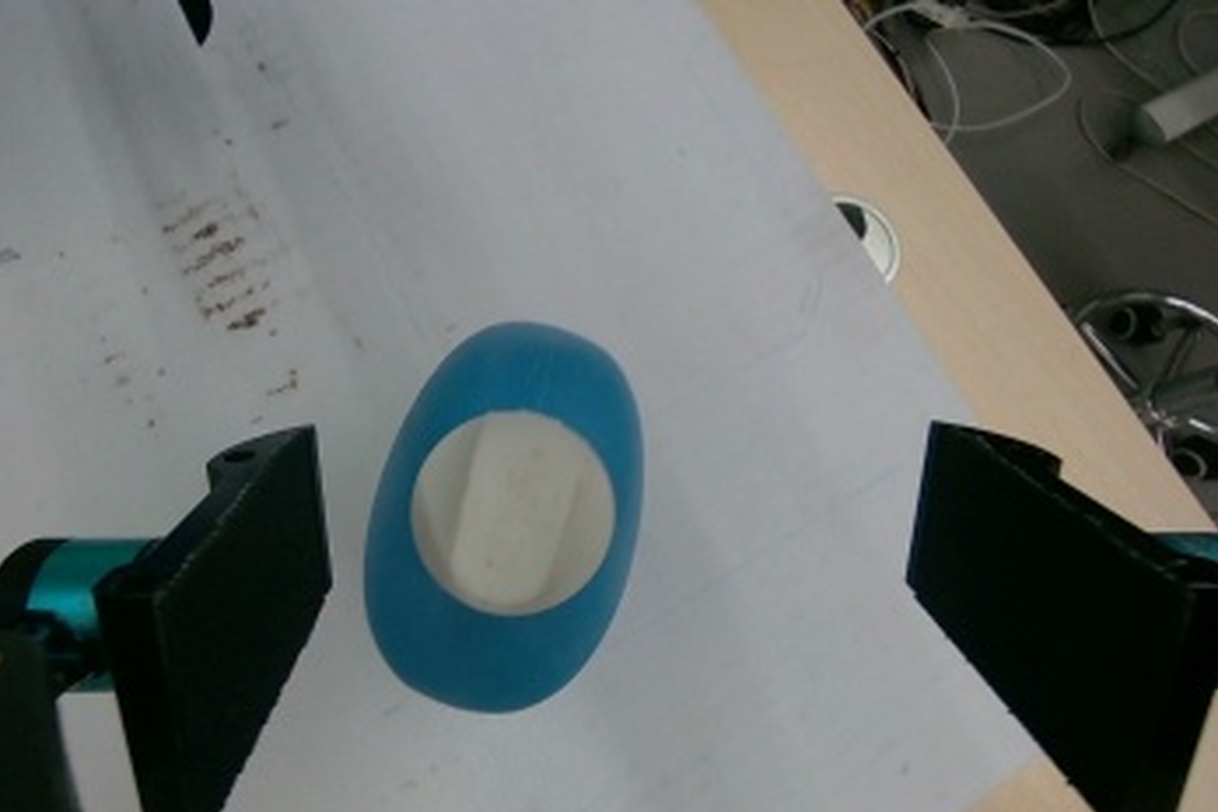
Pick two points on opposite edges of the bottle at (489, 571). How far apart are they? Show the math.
Actual size ≈ 7.8 cm
Endpoints: (447, 700), (568, 335)
Apparent size = √((568 - 447)² + (700 - 335)²) = 385 px
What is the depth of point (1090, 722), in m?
0.078
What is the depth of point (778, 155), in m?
0.368
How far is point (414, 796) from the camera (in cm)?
28.3
